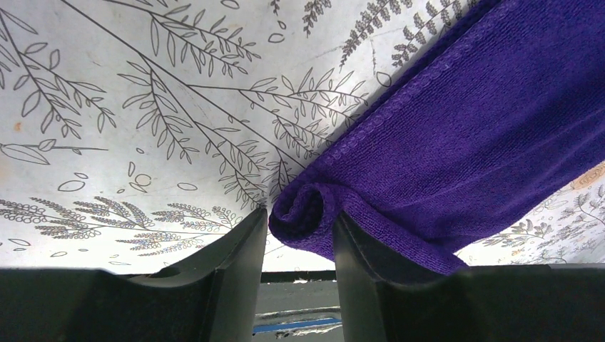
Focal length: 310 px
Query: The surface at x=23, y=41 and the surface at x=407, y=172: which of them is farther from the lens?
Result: the surface at x=407, y=172
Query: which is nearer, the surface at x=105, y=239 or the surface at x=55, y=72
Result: the surface at x=55, y=72
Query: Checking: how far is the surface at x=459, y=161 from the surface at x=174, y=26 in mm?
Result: 134 mm
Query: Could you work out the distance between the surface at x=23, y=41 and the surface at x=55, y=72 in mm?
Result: 9 mm
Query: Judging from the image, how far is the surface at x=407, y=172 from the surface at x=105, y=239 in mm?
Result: 139 mm
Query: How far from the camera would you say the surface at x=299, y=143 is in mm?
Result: 128 mm
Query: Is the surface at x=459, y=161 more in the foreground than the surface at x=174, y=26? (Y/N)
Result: N
